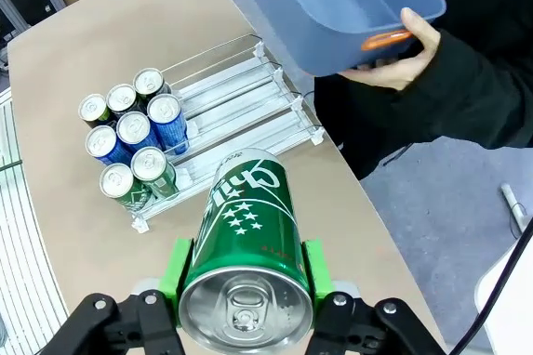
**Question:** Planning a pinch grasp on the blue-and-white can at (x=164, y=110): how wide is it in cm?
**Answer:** Somewhere near 4.7cm.

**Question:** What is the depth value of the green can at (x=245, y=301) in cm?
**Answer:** The depth is 10.5cm.

